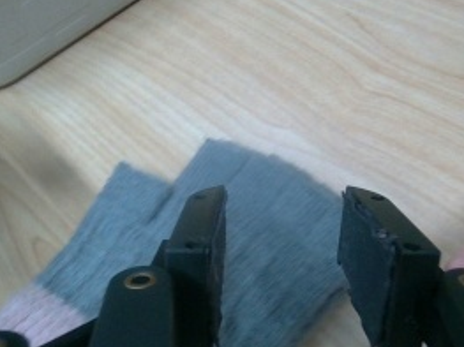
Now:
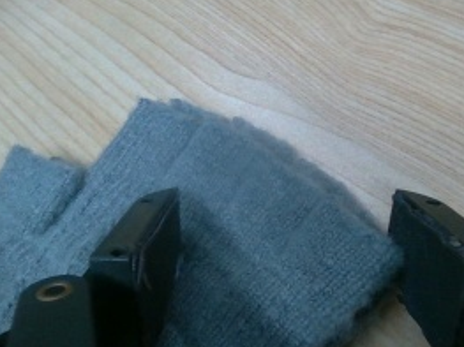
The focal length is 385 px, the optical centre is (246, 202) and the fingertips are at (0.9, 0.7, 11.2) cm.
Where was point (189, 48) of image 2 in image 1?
[235, 106]
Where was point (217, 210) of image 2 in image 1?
[265, 208]
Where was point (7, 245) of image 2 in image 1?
[125, 230]
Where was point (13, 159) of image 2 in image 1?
[119, 171]
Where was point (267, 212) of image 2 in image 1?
[299, 210]
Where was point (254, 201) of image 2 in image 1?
[291, 204]
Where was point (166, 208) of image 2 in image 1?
[220, 204]
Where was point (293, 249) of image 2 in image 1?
[312, 235]
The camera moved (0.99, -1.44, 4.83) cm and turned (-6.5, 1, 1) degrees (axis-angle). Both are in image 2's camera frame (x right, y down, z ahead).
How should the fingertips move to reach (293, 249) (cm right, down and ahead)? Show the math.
Match in image 1: (312, 235)
Lens distortion: small
Corrected for the turn = (312, 235) rotated by (6.5, -1, -1) degrees = (305, 190)
Parallax in y = 190 - 249 = -59 px
Pixels from centre = 190 - 202 = -12 px
Depth = (focal length · move down - pixels from centre · move ahead) / parallax = (385 · (-1.44) - (-12) · 4.83) / (-59) = (-554.4 - (-57.96)) / (-59) = -496.44 / (-59) = 8.4 cm
Right of the camera = (x - centre x) · depth / focal length = (293 - 246) · 8.4 / 385 = 1.0 cm
Down from the camera = (y - centre y) · depth / focal length = (249 - 202) · 8.4 / 385 = 1.0 cm
From the fingertips = (right, down, depth) - fingertips = (1.0, 1.0, 8.4) - (0.9, 0.7, 11.2) = (0.1, 0.3, -2.8) cm
If I closed now, would that point be between the fingertips? maybe
